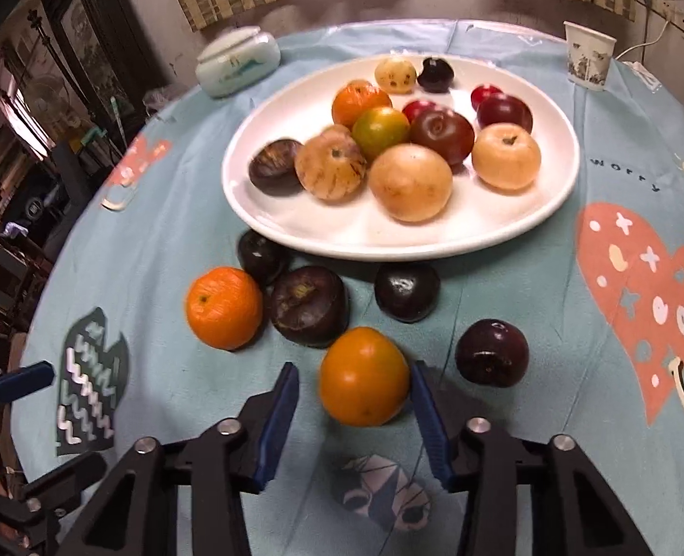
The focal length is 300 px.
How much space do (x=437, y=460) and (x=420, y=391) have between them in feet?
0.100

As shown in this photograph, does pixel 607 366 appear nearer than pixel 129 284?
Yes

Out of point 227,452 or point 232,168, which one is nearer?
point 227,452

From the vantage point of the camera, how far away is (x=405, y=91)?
233 mm

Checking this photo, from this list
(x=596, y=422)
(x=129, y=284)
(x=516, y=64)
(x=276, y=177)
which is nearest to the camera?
(x=596, y=422)

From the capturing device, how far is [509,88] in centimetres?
18.8

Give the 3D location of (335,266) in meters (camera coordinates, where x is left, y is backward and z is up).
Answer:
(0.004, -0.166, 0.007)

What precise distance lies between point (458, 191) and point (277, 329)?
0.430 ft

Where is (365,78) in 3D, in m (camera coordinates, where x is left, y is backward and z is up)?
(-0.021, -0.249, 0.201)

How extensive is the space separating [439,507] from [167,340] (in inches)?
7.41

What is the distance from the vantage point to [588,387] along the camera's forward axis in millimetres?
100

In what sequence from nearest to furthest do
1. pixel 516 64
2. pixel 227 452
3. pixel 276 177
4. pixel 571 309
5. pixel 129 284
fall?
pixel 227 452
pixel 571 309
pixel 276 177
pixel 129 284
pixel 516 64

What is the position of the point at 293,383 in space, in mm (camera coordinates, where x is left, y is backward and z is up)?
(19, -107, -40)

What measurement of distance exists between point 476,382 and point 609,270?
11.0 centimetres

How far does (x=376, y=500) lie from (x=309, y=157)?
17.8 cm

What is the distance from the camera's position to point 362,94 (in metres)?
0.186

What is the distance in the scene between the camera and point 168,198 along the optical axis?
255 mm

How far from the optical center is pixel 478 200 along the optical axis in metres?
0.159

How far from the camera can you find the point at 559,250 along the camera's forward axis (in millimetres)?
136

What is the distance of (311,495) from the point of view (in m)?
0.112

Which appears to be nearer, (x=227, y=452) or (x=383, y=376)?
(x=227, y=452)

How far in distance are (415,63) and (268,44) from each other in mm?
250

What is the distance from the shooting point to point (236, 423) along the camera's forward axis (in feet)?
0.248
